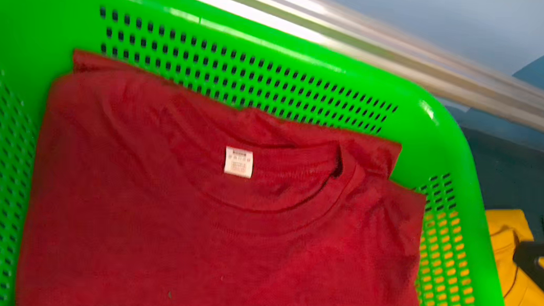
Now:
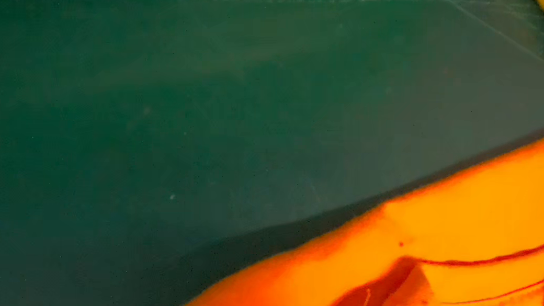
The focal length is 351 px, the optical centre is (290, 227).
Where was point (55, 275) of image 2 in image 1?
out of view
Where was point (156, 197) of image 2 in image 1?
out of view
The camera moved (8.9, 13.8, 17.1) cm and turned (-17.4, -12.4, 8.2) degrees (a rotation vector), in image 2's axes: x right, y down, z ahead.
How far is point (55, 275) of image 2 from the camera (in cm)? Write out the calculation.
In image 1: out of view, so can't triangulate
Depth: about 10.9 cm
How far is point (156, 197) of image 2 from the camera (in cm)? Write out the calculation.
In image 1: out of view, so can't triangulate
Depth: about 11.5 cm
